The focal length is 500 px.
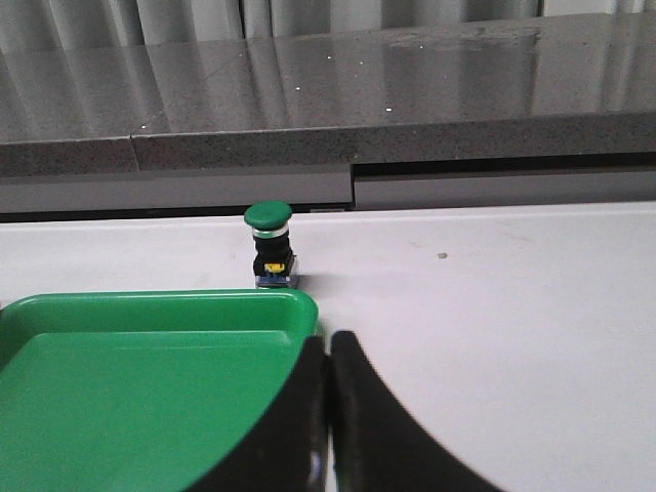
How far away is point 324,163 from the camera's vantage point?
1.700 feet

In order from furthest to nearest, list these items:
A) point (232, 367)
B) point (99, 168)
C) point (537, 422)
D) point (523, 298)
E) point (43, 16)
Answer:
point (43, 16) → point (99, 168) → point (523, 298) → point (232, 367) → point (537, 422)

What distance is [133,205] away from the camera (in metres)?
0.587

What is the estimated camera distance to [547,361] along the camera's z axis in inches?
13.51

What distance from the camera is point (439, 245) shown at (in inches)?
18.92

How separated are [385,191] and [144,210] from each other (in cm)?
28.1

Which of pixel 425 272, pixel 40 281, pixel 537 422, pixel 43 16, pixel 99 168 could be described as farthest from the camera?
pixel 43 16

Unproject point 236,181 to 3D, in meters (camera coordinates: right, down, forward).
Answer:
(-0.097, -0.057, 0.554)

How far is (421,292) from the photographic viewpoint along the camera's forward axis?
0.420 metres

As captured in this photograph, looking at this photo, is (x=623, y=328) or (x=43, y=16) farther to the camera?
(x=43, y=16)

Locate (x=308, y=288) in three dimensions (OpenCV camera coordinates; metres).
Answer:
(-0.014, 0.047, 0.439)

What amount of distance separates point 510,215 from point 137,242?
0.389m

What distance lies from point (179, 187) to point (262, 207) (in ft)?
0.641

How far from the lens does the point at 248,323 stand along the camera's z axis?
393 mm

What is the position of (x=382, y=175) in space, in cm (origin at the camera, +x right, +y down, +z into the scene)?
(6.3, -6.3, 54.2)

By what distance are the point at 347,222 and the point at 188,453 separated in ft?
0.959

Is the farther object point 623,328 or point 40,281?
point 40,281

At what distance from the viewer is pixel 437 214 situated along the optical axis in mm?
532

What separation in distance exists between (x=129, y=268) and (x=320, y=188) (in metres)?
0.210

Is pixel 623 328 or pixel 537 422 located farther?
pixel 623 328

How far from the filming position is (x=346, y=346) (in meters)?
0.104

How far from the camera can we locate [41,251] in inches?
21.25

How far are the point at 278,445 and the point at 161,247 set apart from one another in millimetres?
481
